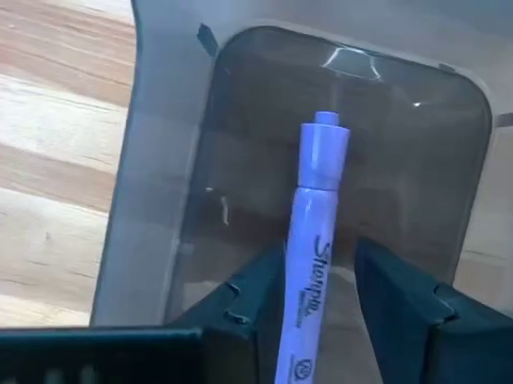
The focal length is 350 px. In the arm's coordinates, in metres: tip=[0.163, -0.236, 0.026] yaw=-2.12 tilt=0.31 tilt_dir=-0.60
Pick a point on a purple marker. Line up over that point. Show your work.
Purple marker: pixel (323, 134)
Spot straight below the gripper: (321, 245)
Offset right in the image ≈ 0.000 m
Offset up in the image ≈ 0.039 m
Image right, in the arm's axes = (cos(yaw), sin(yaw)) = (cos(-2.12), sin(-2.12)) = (-0.522, -0.853)
Image up, in the arm's axes = (-sin(yaw), cos(yaw)) = (0.853, -0.522)
Move = offset right × image right + offset up × image up = 0.000 × (-0.522, -0.853) + 0.039 × (0.853, -0.522) = (0.033, -0.020) m
Goal = tip + move = (0.163, -0.236) + (0.033, -0.020) = (0.196, -0.256) m
Length of the move = √(0.033² + (-0.020)²) = 0.039 m
Lined up before the move (within 0.02 m)? 0.039 ≥ 0.02, so no
